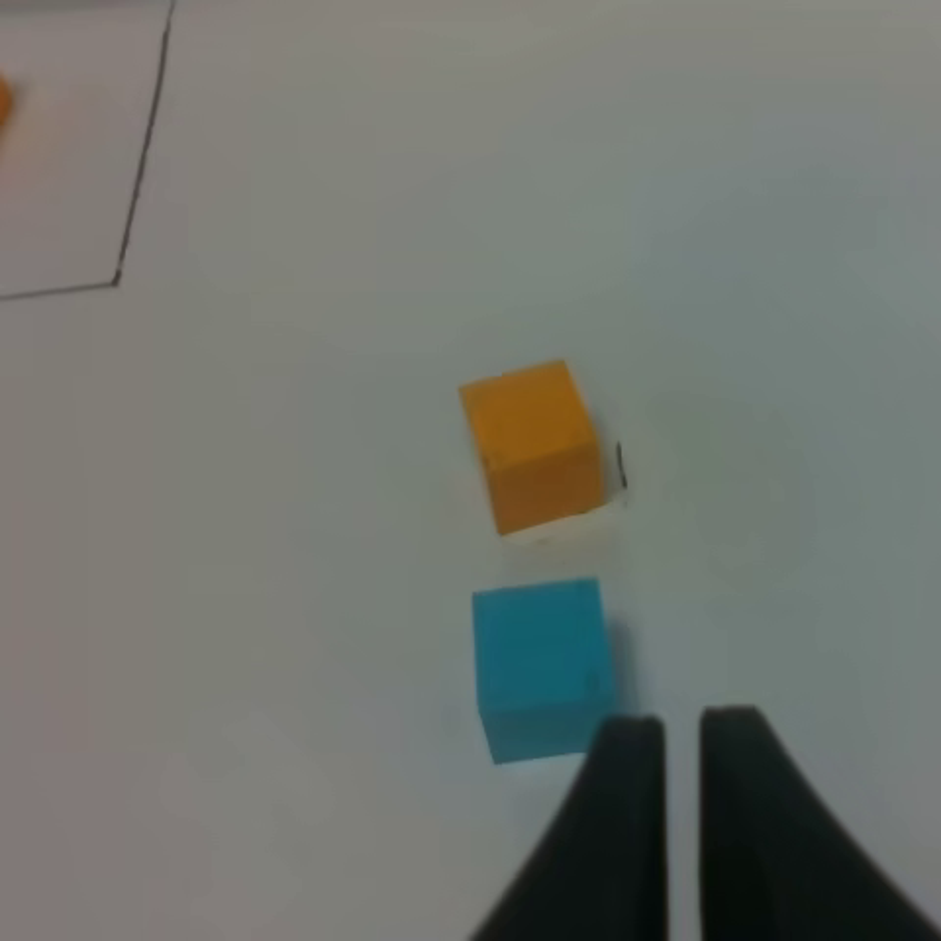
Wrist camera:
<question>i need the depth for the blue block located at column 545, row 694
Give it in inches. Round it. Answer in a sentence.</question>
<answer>In camera coordinates, the blue block located at column 545, row 694 has a depth of 14 in.</answer>
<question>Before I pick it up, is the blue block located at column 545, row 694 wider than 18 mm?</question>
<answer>Yes</answer>
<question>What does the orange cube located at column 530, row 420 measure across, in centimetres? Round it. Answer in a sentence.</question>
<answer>The physical width of the orange cube located at column 530, row 420 comes out to 4 cm.</answer>
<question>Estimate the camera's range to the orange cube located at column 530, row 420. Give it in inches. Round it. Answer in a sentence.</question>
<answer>From where the picture was taken, the orange cube located at column 530, row 420 is about 16 in away.</answer>
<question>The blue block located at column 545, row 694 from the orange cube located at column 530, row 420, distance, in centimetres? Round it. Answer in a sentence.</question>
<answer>A straight line from the blue block located at column 545, row 694 to the orange cube located at column 530, row 420 would be 10 cm long.</answer>
